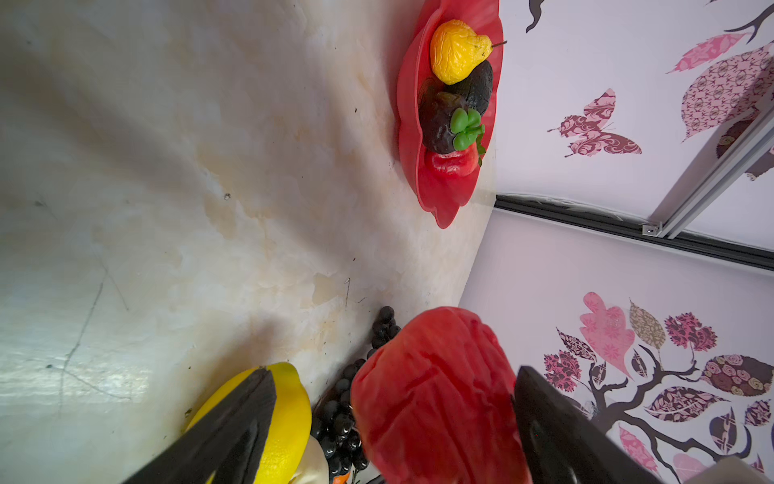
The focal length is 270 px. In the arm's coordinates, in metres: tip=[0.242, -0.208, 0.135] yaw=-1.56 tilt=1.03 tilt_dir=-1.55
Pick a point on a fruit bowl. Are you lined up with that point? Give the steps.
Fruit bowl: at (442, 194)
Spot straight below the gripper: (203, 276)
Error right in the picture ≈ 0.273 m
Error up in the picture ≈ -0.029 m (measured in the arm's xy plane; from this camera angle, the point appears above the landing spot)
Picture right, in the arm's axes = (cos(yaw), sin(yaw)) = (cos(-1.56), sin(-1.56)) = (0.011, -1.000)
Picture up, in the arm's axes = (-sin(yaw), cos(yaw)) = (1.000, 0.011)
Move = error right * picture right + error up * picture up = 0.273 * (0.011, -1.000) + (-0.029) * (1.000, 0.011) = (-0.026, -0.273) m
New position = tip + move = (0.242, -0.208) + (-0.026, -0.273) = (0.216, -0.481) m
Length of the move = sqrt((-0.026)^2 + (-0.273)^2) = 0.274 m
Lined up (within 0.02 m)? 0.274 >= 0.02, so no
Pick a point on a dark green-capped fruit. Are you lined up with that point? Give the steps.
Dark green-capped fruit: at (436, 111)
Spot straight below the gripper: (203, 276)
Error right in the picture ≈ 0.232 m
Error up in the picture ≈ 0.068 m
Picture right, in the arm's axes = (cos(yaw), sin(yaw)) = (cos(-1.56), sin(-1.56)) = (0.011, -1.000)
Picture up, in the arm's axes = (-sin(yaw), cos(yaw)) = (1.000, 0.011)
Move = error right * picture right + error up * picture up = 0.232 * (0.011, -1.000) + 0.068 * (1.000, 0.011) = (0.071, -0.231) m
New position = tip + move = (0.242, -0.208) + (0.071, -0.231) = (0.313, -0.439) m
Length of the move = sqrt(0.071^2 + (-0.231)^2) = 0.242 m
Lined up (within 0.02 m)? 0.242 >= 0.02, so no
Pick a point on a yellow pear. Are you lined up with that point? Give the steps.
Yellow pear: at (460, 49)
Spot straight below the gripper: (203, 276)
Error right in the picture ≈ 0.258 m
Error up in the picture ≈ 0.120 m
Picture right, in the arm's axes = (cos(yaw), sin(yaw)) = (cos(-1.56), sin(-1.56)) = (0.011, -1.000)
Picture up, in the arm's axes = (-sin(yaw), cos(yaw)) = (1.000, 0.011)
Move = error right * picture right + error up * picture up = 0.258 * (0.011, -1.000) + 0.120 * (1.000, 0.011) = (0.123, -0.257) m
New position = tip + move = (0.242, -0.208) + (0.123, -0.257) = (0.365, -0.465) m
Length of the move = sqrt(0.123^2 + (-0.257)^2) = 0.285 m
Lined up (within 0.02 m)? 0.285 >= 0.02, so no
